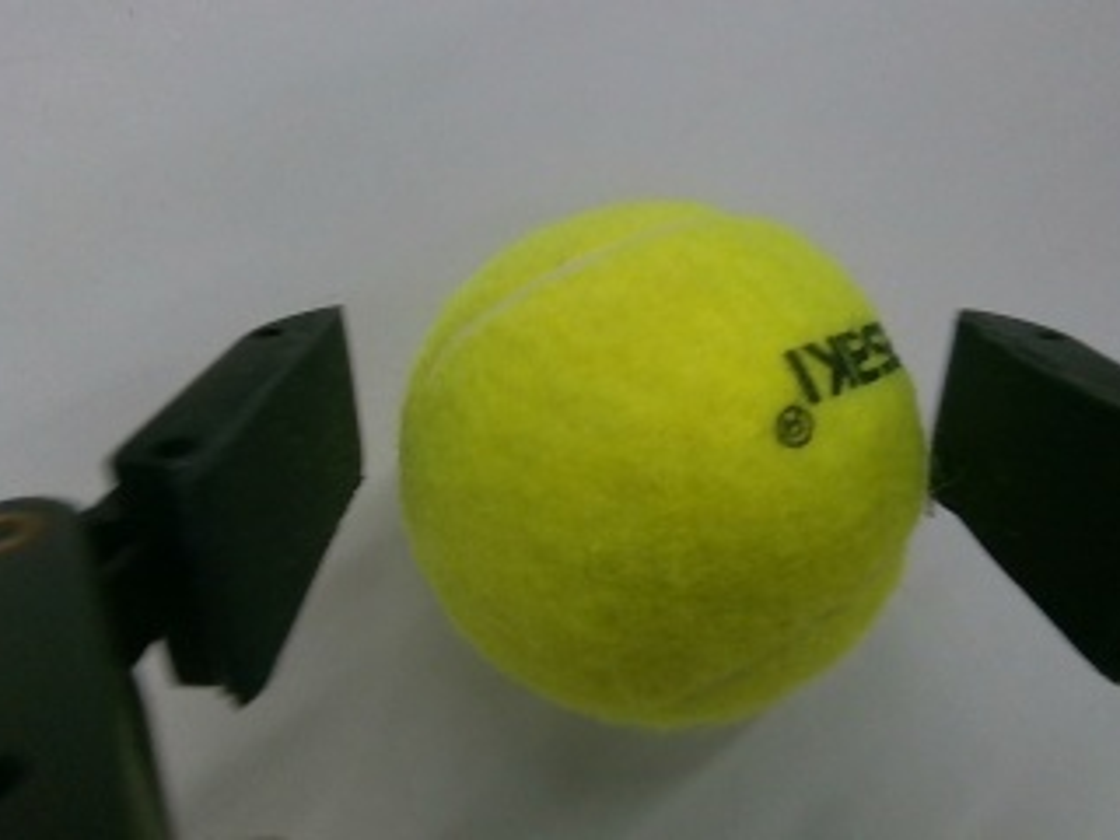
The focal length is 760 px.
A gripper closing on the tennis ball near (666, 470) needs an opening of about 5 centimetres.
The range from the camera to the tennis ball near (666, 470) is 7 centimetres.
